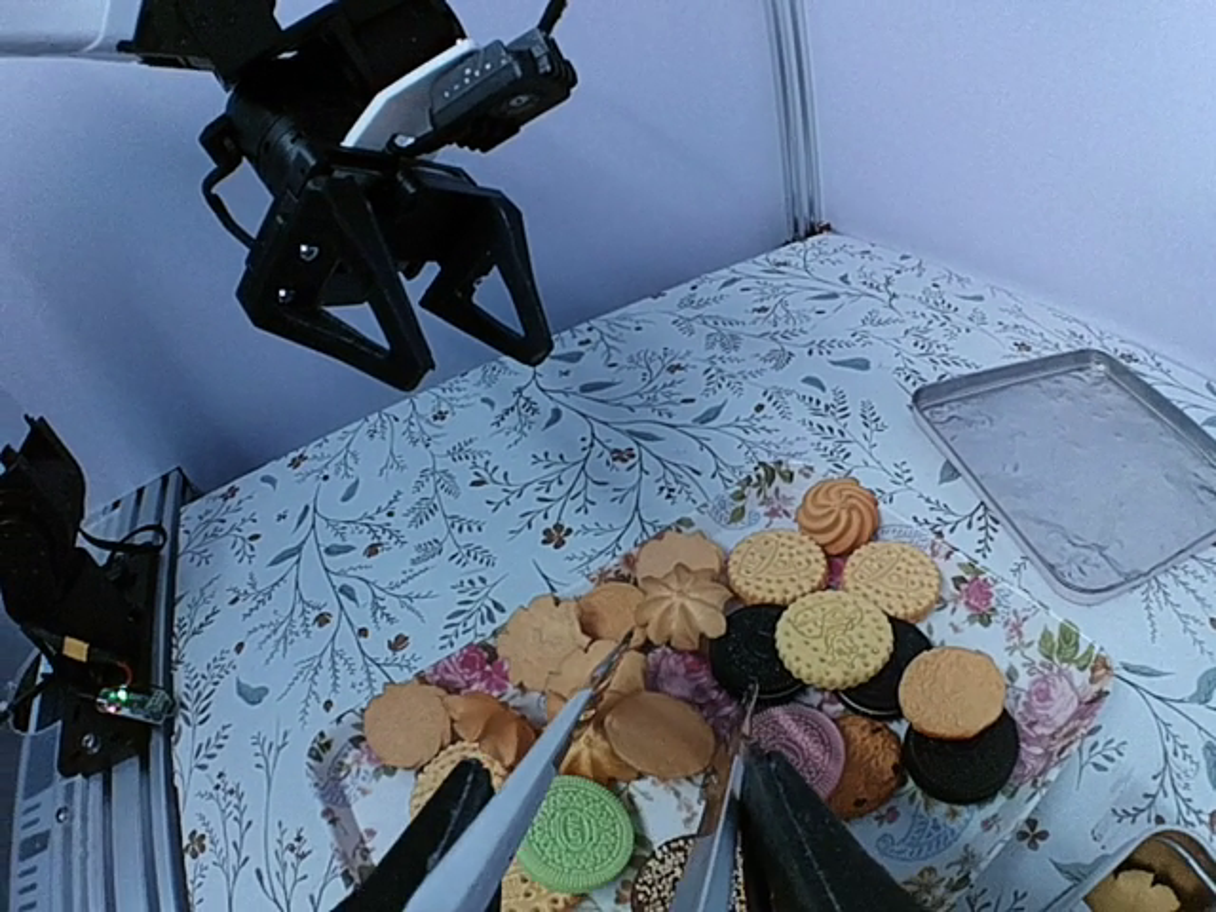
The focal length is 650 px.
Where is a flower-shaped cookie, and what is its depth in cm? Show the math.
Location: (681, 607)
Edges: (643, 601), (722, 614)
Size in the image = √((722 − 643)² + (614 − 601)²) = 80 px
True size ≈ 3.5 cm
Depth = focal length × true size / size in the image = 650 × 3.5 / 80 = 28.4 cm
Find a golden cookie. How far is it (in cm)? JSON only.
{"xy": [833, 637], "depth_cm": 24.0}
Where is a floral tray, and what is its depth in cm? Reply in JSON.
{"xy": [931, 844], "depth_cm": 18.1}
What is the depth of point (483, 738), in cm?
23.2
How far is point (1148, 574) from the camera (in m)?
0.24
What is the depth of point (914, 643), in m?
0.24
